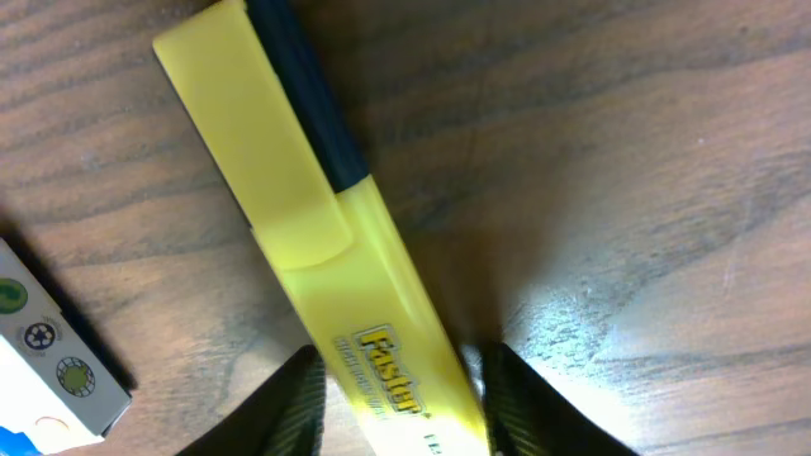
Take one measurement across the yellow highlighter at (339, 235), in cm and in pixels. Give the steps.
Real size ≈ 2.4 cm
Edge pixels: (274, 270), (387, 210)
Apparent size = sqrt((387 - 274)^2 + (270 - 210)^2) = 128 px
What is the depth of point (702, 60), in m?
0.071
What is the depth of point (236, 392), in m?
0.105
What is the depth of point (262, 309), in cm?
9.5
